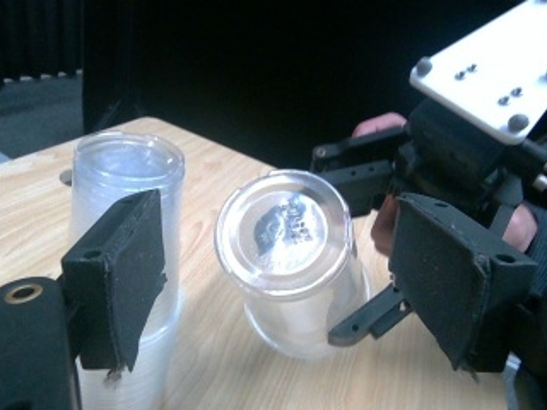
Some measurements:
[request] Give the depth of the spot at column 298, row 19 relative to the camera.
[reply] 40.6in
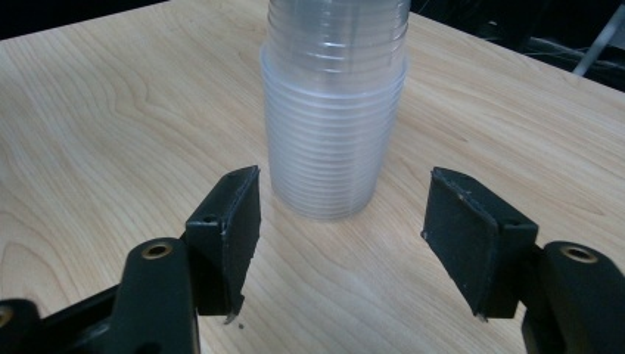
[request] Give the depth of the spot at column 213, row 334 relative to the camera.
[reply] 6.0in
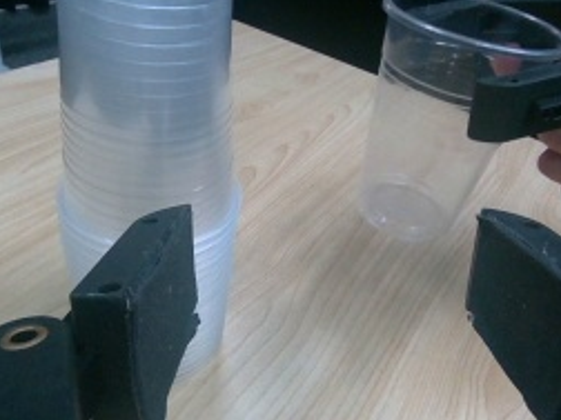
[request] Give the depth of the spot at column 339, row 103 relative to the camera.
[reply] 20.0in
